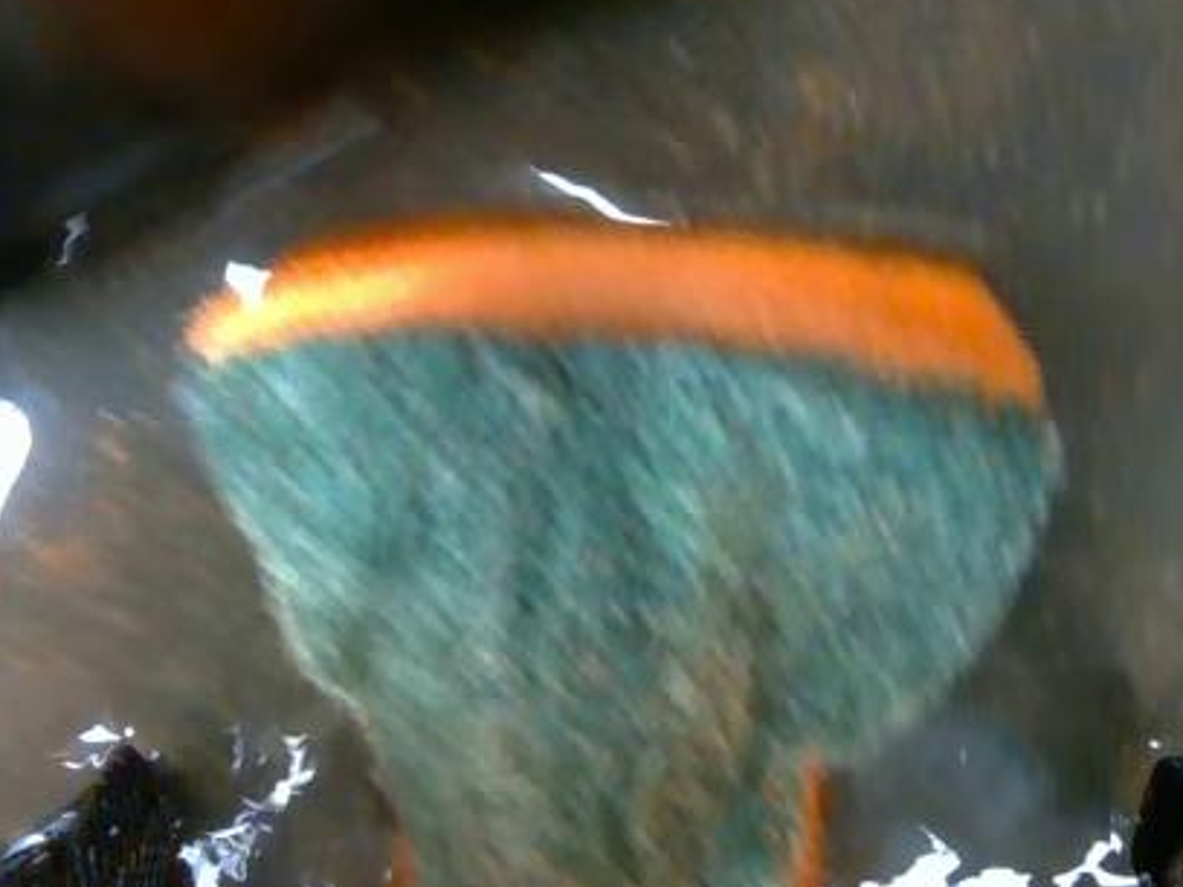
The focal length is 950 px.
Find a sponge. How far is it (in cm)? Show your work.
Pixel: (633, 468)
Opposite edges: (275, 605), (1002, 612)
Size in pixels = sqrt((1002 - 275)**2 + (612 - 605)**2) = 727 px
Real size ~ 7.0 cm
Depth = focal length * real size / size in pixels = 950 * 7.0 / 727 = 9.1 cm
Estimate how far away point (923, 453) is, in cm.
8.5
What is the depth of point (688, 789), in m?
0.095
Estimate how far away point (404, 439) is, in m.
0.081
